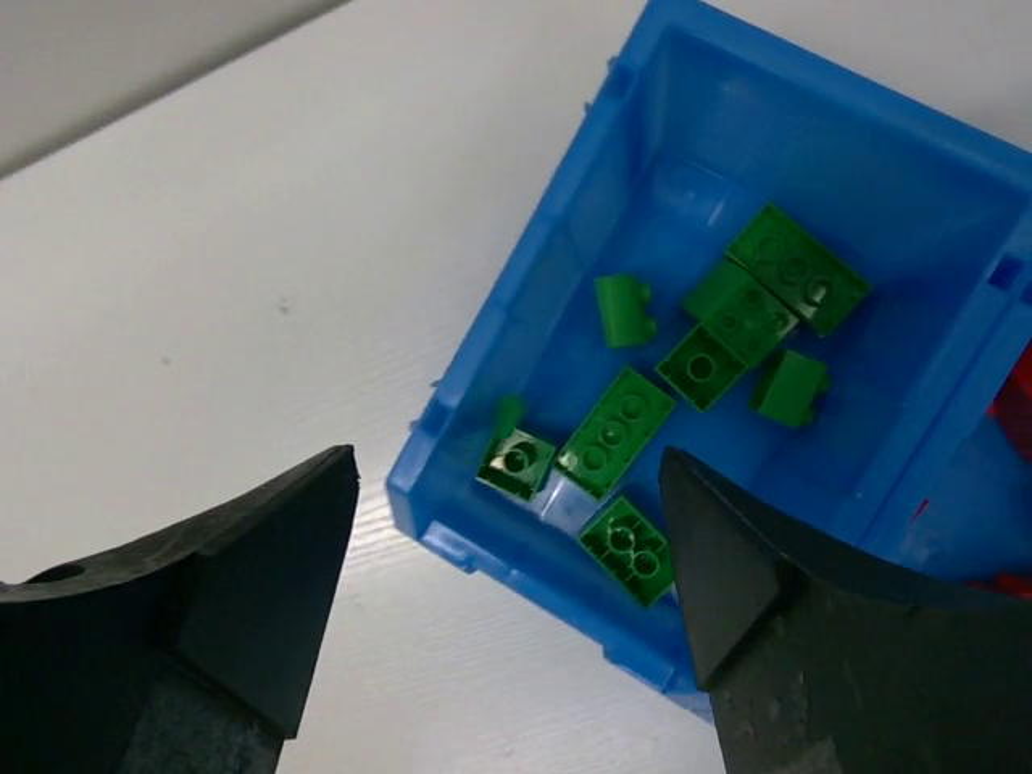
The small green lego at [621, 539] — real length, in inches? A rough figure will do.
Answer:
2 in
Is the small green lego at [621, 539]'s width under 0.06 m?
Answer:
yes
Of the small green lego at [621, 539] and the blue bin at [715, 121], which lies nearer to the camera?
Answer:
the blue bin
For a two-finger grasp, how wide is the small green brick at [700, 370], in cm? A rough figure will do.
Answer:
3 cm
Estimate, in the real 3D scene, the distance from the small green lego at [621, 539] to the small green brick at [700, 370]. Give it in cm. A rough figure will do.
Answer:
9 cm
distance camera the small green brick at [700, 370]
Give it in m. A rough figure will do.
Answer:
0.30 m
